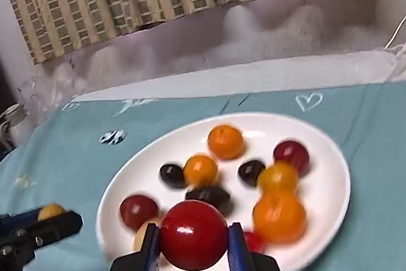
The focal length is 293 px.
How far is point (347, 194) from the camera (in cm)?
22.3
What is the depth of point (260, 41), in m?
1.01
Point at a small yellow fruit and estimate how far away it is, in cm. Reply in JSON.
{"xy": [49, 212], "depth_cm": 19.2}
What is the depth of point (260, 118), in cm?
36.6
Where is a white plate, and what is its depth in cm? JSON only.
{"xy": [333, 181], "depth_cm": 25.7}
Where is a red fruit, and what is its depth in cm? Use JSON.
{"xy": [193, 236], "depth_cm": 11.4}
